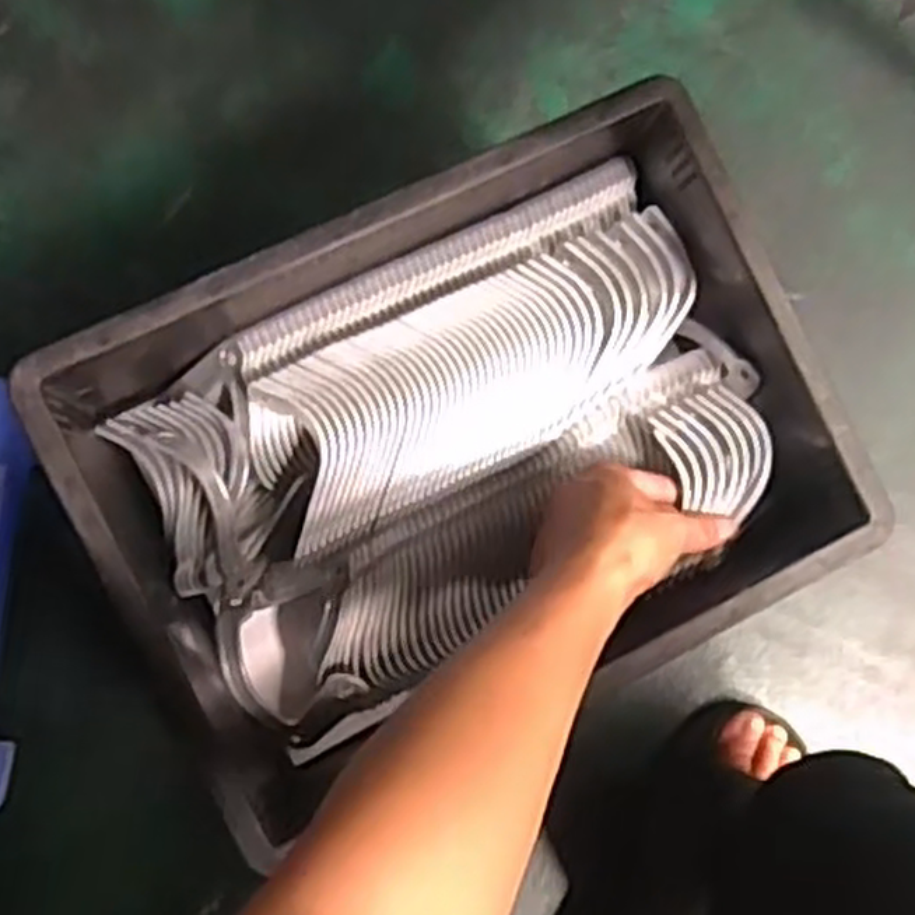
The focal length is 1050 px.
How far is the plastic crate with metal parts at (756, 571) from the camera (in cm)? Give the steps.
Opposite edges: (122, 622), (781, 290)
True size ≈ 37.0 cm
Size in the image = √((781 − 122)² + (622 − 290)²) = 738 px
Distance = focal length × true size / size in the image = 1050 × 37.0 / 738 = 52.6 cm
